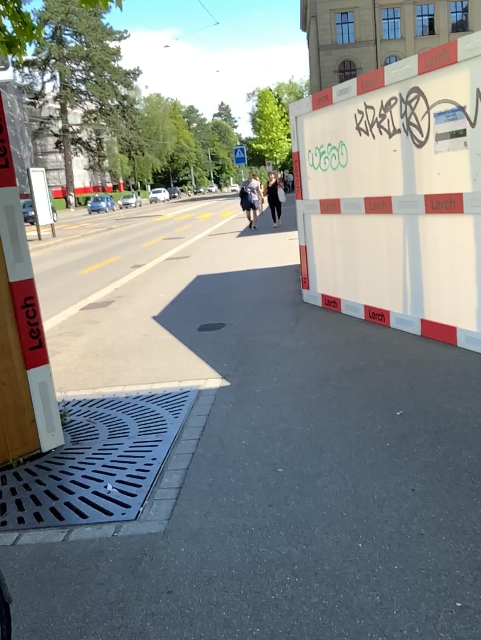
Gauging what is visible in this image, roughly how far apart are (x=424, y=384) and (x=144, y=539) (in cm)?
222

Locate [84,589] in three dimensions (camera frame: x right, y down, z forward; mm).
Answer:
(-565, 976, 2595)

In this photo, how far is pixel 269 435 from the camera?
392cm

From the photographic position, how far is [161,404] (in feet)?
15.8

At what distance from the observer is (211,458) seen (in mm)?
3691

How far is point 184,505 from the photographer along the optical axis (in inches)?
125

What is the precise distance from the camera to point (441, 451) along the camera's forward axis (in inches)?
134

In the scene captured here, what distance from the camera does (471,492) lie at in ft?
9.68

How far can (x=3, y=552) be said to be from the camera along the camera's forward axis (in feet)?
9.69

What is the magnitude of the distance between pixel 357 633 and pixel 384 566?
38 cm

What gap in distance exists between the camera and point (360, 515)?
9.42 ft

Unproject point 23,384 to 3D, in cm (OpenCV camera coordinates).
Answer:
(-123, 37, 415)

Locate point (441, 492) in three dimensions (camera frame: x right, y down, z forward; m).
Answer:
(0.85, 0.73, 2.98)

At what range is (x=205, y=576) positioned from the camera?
2.58m
